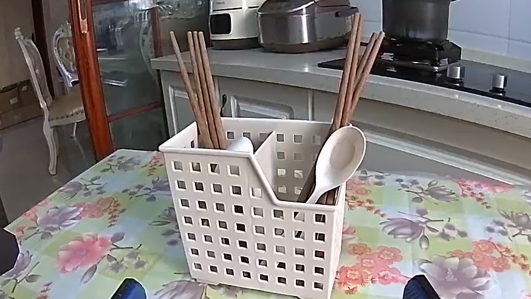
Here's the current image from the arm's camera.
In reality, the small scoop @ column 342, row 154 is 1.3 inches wide.
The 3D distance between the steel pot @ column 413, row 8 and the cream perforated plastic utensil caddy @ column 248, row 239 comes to 32.0 inches.
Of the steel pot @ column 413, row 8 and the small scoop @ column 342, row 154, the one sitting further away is the steel pot.
